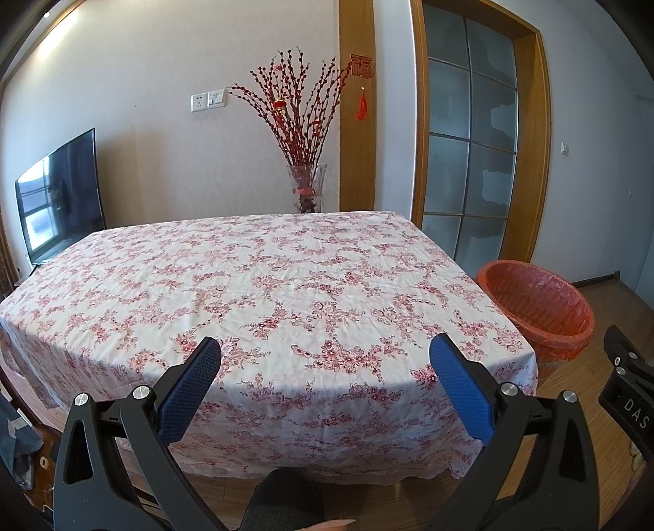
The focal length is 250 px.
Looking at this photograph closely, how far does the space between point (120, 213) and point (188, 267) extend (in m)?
1.15

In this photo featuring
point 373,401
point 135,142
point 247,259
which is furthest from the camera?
point 135,142

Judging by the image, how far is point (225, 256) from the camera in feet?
1.54

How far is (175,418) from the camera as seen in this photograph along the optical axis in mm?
63

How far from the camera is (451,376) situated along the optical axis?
0.09 meters

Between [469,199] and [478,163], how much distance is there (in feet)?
0.86

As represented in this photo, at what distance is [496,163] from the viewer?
1359 mm

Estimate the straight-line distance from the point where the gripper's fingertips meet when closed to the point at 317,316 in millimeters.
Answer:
180

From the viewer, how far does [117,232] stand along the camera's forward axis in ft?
2.13

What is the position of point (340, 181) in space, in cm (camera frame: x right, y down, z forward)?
(6.3, -37.6, 108.6)

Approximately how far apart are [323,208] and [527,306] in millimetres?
929

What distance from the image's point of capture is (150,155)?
0.95 metres

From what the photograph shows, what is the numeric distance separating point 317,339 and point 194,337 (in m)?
0.15

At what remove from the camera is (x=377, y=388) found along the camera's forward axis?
0.703 feet

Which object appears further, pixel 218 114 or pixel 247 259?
pixel 218 114

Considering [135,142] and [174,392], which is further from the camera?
[135,142]

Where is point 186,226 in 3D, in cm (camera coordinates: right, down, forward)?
(-41.3, -11.5, 65.7)

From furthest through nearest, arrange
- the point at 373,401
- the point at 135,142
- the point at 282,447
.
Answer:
the point at 135,142 > the point at 282,447 > the point at 373,401

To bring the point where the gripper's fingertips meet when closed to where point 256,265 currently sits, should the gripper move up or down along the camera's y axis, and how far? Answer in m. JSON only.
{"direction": "up", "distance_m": 0.035}

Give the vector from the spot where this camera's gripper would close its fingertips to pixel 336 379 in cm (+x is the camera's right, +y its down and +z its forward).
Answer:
(1.0, 7.3, 9.0)

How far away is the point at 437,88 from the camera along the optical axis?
44.63 inches

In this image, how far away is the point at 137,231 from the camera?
64.5 centimetres

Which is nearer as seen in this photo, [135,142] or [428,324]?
[428,324]

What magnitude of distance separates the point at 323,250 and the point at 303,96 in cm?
83.2

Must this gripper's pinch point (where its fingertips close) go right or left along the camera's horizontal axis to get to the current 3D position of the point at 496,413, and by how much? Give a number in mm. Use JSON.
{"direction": "right", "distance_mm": 53}

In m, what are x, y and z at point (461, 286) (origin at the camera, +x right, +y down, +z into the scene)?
(0.219, 0.035, 0.368)

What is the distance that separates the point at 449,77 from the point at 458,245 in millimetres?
1167
